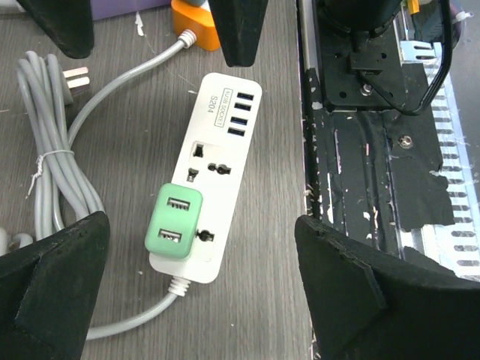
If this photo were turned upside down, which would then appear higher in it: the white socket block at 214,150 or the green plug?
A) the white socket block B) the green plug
B
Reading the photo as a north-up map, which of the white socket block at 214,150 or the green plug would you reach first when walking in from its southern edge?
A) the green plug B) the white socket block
A
